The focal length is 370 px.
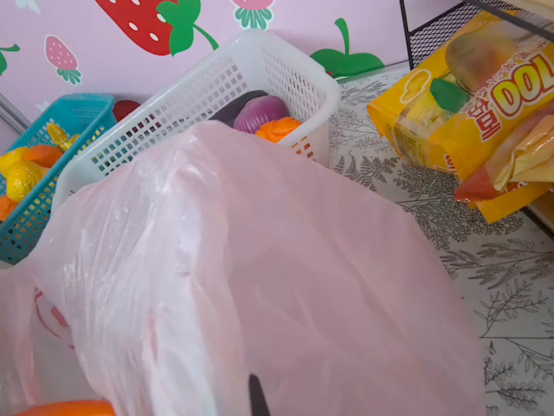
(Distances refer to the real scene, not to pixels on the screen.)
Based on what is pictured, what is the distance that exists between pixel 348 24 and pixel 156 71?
1.110ft

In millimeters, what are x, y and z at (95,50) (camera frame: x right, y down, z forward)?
(-329, -265, 617)

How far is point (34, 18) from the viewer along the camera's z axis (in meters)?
0.59

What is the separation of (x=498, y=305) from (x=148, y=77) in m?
0.60

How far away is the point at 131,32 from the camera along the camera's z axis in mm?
577

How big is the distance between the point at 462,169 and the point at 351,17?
0.992 feet

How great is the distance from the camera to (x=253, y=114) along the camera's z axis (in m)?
0.44

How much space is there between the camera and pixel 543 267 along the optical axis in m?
0.29

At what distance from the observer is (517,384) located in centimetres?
25.9

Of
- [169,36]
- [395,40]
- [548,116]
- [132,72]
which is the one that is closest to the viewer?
[548,116]

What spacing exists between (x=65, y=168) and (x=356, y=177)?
1.321 feet

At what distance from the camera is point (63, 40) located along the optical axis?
0.61m

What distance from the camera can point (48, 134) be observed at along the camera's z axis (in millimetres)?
714

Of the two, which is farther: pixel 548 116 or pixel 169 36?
pixel 169 36

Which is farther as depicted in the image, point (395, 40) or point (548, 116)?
point (395, 40)

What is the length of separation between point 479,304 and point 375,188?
140 mm

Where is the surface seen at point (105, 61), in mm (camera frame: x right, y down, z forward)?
(-317, -252, 633)

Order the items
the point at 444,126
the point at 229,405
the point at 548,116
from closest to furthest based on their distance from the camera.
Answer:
the point at 229,405, the point at 548,116, the point at 444,126

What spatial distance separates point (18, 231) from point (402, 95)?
0.54 meters

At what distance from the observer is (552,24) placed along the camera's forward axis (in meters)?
0.21

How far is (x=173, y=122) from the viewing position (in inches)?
20.94

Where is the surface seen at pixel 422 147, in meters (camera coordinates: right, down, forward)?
(0.114, -0.046, 0.303)

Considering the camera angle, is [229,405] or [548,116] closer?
[229,405]
